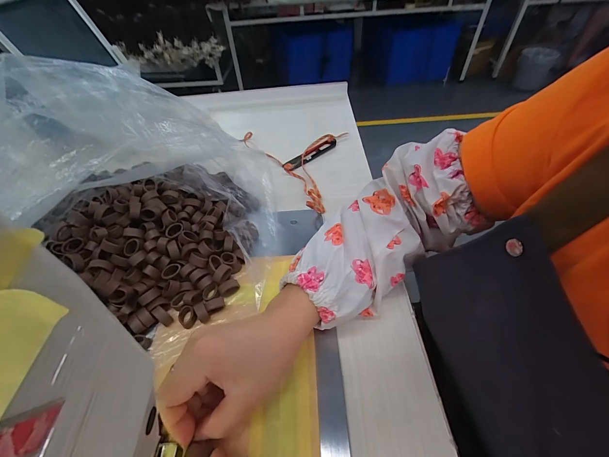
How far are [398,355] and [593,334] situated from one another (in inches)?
5.24

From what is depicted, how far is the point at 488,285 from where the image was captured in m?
0.211

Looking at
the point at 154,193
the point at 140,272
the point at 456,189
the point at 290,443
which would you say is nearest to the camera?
the point at 290,443

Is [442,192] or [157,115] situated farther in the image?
[157,115]

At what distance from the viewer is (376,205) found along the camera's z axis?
0.911 feet

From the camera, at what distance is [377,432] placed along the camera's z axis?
8.60 inches

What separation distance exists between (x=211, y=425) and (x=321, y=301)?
117 mm

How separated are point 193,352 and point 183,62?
259.0cm

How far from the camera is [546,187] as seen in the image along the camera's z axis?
187 millimetres

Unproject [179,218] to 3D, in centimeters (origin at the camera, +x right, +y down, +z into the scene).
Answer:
(-14.4, -1.2, 32.0)

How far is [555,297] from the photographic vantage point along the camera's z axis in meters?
0.184

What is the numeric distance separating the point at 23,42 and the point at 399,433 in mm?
651

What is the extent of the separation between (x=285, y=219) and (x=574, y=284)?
0.955ft

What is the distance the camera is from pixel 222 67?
7.684 ft

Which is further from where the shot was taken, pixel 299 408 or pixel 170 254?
pixel 170 254

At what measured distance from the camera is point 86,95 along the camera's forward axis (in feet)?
0.987

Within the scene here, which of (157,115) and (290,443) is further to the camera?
(157,115)

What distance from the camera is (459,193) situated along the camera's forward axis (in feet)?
0.776

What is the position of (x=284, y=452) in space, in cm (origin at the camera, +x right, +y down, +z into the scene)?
(-1.5, 16.7, 20.7)

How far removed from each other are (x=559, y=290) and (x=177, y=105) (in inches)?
15.84

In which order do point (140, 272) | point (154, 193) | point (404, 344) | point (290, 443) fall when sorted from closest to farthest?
point (290, 443) → point (404, 344) → point (140, 272) → point (154, 193)

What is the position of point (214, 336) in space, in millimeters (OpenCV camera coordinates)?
(-65, 78, 200)

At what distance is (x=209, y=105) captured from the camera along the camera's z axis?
0.586 meters
